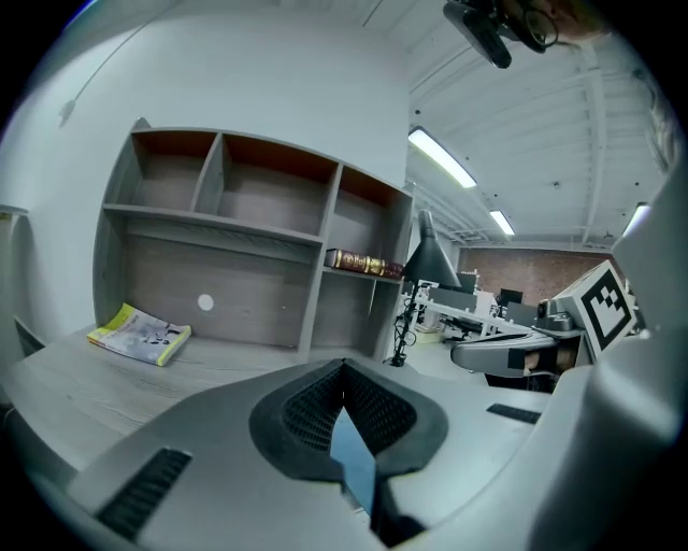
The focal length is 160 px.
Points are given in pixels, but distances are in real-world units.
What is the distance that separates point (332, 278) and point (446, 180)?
2.976 m

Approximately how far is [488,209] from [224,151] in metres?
4.126

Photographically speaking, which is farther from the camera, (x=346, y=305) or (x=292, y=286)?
(x=346, y=305)

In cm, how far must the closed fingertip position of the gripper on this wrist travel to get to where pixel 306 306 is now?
31.9

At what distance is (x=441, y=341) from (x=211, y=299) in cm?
351.8

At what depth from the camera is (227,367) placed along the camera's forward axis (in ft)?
1.017

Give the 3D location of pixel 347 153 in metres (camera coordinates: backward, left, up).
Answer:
(-0.514, -0.015, 0.463)

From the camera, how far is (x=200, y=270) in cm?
37.8

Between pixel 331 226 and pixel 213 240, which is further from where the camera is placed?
pixel 331 226

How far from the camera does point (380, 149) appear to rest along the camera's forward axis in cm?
56.5

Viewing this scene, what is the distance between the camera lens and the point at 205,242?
1.187 feet

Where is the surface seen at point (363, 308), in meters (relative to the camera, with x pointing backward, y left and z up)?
(-0.594, -0.076, -0.114)

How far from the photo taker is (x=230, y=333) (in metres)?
0.428

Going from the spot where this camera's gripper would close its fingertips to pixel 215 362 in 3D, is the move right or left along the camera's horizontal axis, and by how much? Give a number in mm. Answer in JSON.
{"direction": "left", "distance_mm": 325}

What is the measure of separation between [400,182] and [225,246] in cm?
70.3

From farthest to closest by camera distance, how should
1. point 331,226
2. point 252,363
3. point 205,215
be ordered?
point 331,226
point 252,363
point 205,215

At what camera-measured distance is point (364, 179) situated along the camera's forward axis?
419 mm

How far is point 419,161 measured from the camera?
201.5 centimetres

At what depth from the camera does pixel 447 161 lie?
145.7 centimetres

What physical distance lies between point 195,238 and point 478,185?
3.642 m

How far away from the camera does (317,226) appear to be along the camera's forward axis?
1.586 ft

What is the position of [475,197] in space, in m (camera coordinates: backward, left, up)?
(-2.307, -2.433, 1.483)

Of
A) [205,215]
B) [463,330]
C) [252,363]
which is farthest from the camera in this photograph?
[463,330]

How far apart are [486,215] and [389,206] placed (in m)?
3.967

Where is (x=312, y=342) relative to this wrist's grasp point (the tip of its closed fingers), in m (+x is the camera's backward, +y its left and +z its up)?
(-0.422, 0.116, -0.172)

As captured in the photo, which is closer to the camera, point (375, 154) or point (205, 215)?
point (205, 215)

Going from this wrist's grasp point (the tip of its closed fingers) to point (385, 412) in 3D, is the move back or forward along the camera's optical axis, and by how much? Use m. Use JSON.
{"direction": "back", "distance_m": 0.050}
